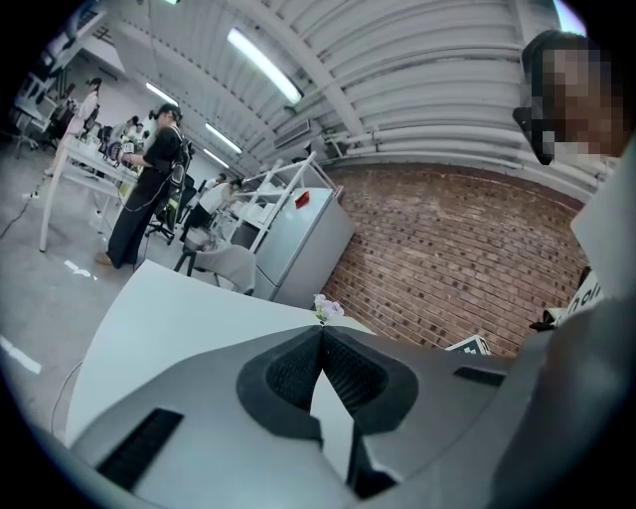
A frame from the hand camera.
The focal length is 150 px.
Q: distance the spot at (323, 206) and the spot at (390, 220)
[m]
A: 0.74 m
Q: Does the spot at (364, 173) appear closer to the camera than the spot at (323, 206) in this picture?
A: no
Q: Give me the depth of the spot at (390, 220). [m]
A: 1.42 m
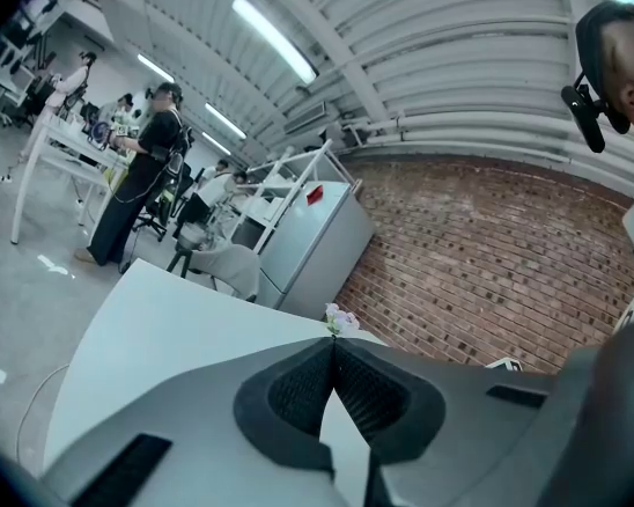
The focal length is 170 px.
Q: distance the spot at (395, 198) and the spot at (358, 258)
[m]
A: 0.73 m
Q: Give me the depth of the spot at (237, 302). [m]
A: 0.52 m
